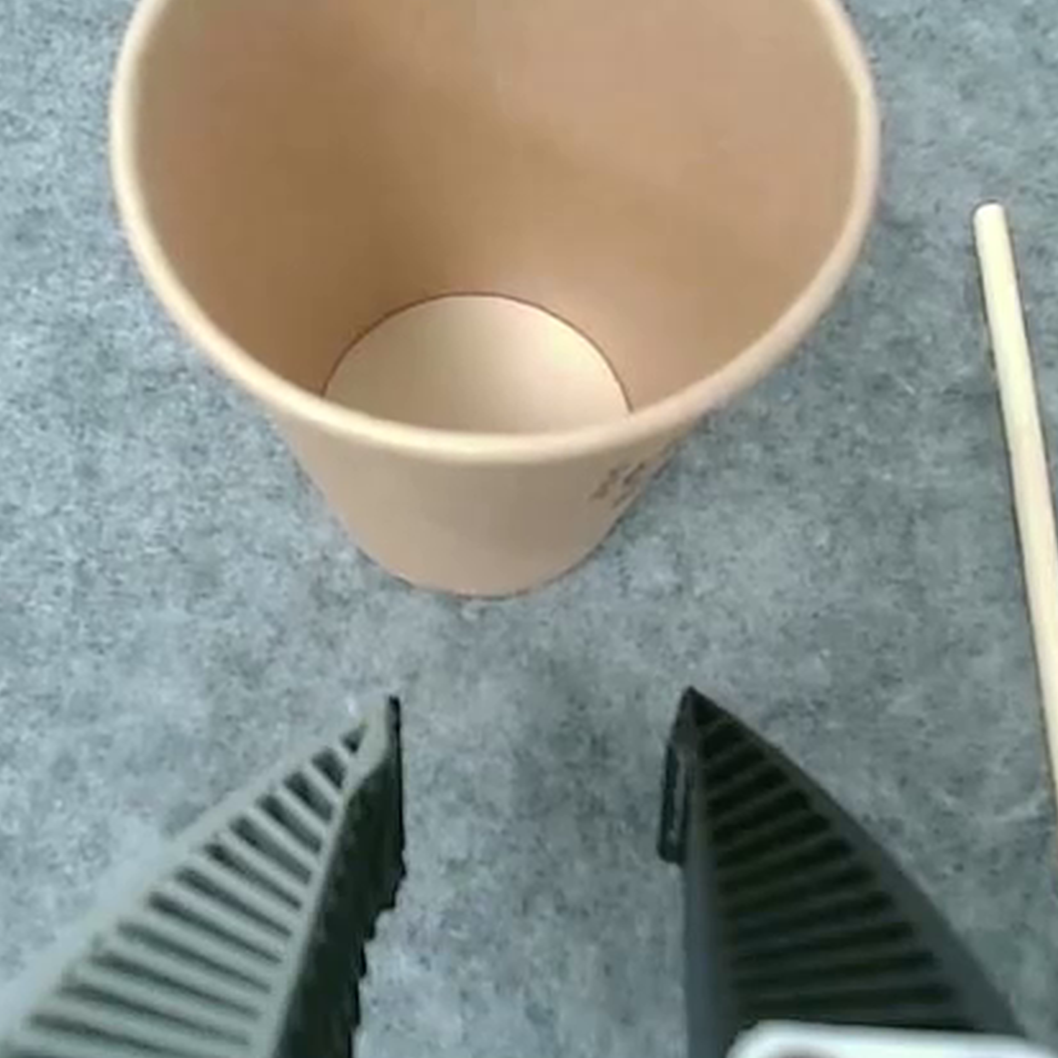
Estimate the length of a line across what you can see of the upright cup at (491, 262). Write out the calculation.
Physical span ≈ 6.5 cm
Opposite edges: (139, 262), (851, 262)
Apparent span = 851 − 139 = 712 px
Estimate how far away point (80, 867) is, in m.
0.175
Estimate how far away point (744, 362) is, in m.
0.102
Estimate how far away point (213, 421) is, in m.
0.195
